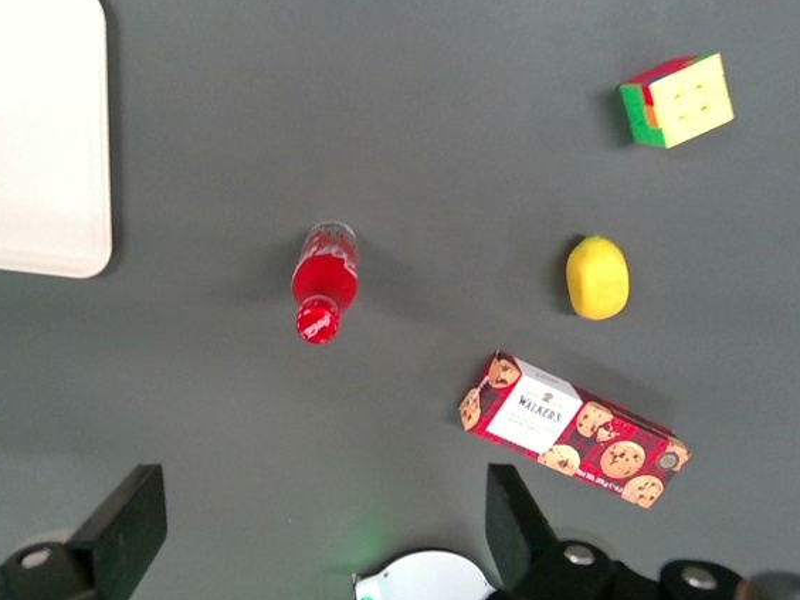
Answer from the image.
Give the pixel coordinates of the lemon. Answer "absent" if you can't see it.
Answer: <597, 275>
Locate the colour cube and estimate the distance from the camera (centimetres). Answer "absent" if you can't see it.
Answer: <675, 100>, 44.0 centimeters
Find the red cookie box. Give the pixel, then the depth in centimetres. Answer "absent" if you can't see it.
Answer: <572, 429>, 56.5 centimeters
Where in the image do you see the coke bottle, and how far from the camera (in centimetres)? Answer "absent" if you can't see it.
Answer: <324, 278>, 40.9 centimeters
